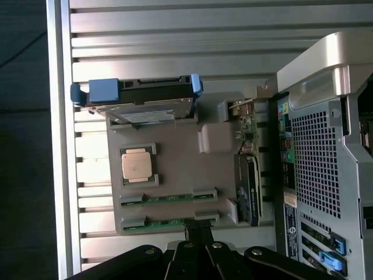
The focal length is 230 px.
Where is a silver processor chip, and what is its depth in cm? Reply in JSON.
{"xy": [138, 165], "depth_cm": 34.3}
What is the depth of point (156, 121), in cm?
33.0
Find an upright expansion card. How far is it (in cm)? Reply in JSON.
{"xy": [247, 175], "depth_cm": 28.9}
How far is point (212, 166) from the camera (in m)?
0.36
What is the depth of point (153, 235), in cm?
36.1
